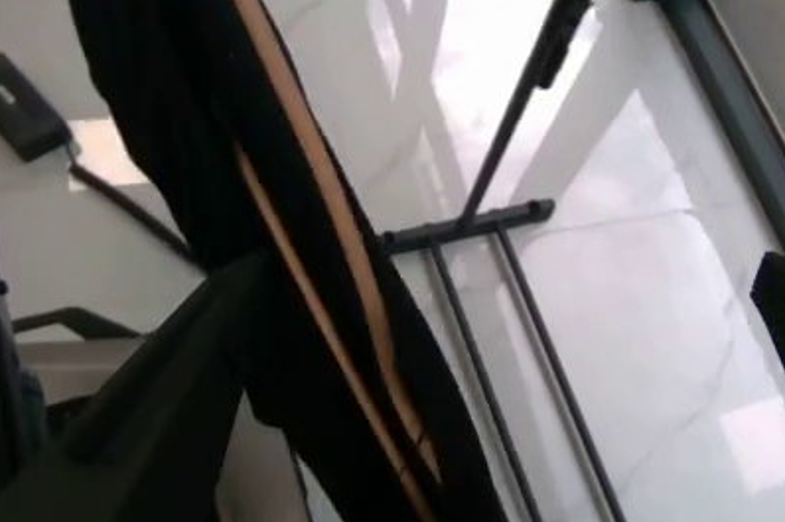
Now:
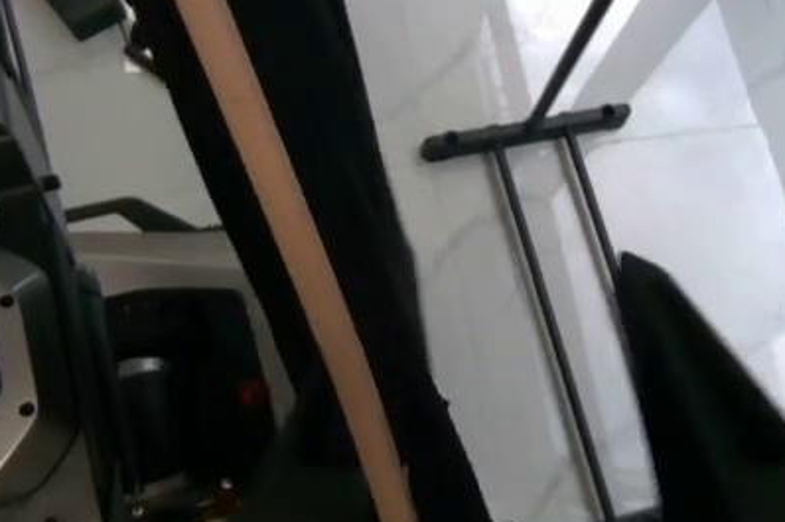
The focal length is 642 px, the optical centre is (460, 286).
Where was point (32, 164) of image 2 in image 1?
out of view
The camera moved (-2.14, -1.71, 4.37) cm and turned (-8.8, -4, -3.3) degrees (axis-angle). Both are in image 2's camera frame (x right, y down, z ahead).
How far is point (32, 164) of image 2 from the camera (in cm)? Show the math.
In image 1: out of view, so can't triangulate
Depth by eye ≈ 37.3 cm
